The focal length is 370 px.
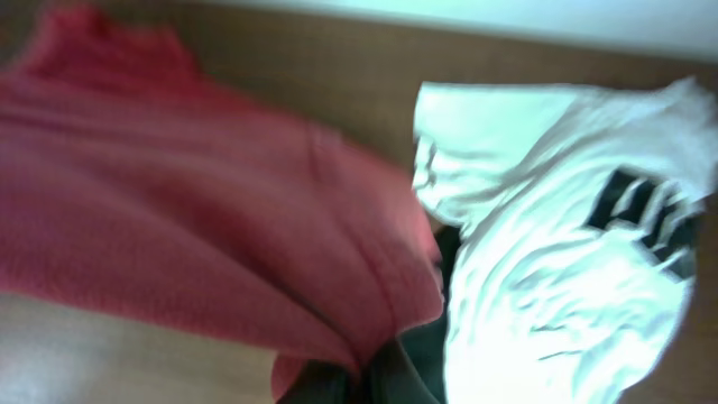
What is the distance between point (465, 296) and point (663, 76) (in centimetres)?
36.7

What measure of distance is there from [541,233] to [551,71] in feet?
0.677

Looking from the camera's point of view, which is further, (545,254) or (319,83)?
(319,83)

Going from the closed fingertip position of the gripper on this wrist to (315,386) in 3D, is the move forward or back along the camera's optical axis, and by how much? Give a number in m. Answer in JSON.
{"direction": "back", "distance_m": 0.036}

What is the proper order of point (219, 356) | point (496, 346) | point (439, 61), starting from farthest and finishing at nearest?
1. point (439, 61)
2. point (219, 356)
3. point (496, 346)

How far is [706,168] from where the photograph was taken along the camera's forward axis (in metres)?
0.392

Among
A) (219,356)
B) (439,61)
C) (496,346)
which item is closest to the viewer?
(496,346)

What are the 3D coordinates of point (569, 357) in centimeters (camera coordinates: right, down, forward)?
(21.7, 15.9, 36.7)

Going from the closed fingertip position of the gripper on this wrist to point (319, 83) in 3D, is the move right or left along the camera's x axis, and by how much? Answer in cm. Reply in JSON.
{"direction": "left", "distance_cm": 4.6}

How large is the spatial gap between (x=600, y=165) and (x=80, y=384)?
63.9 centimetres

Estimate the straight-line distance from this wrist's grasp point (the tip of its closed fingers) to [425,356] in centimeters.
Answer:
33.0

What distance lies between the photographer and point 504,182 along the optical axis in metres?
0.418

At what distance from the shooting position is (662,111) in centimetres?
40.8

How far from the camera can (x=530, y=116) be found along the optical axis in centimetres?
43.6

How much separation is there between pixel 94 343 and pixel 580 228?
1.853 ft

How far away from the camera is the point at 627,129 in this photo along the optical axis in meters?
0.406

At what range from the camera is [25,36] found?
48.6 cm

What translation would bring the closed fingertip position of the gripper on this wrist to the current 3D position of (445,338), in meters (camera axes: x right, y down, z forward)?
(0.095, 0.110, 0.289)

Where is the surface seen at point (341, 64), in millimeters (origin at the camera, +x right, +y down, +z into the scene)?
(-18, -173, 459)

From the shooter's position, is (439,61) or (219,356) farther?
(439,61)

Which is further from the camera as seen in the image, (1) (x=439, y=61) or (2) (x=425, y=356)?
(1) (x=439, y=61)

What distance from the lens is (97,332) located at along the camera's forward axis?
0.422 m

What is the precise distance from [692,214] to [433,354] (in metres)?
0.319

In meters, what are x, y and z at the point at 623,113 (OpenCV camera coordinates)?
(0.305, -0.100, 0.412)

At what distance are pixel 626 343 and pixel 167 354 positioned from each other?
50.0cm

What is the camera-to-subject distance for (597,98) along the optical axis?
42.5cm

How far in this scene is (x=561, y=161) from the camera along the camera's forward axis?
40.8cm
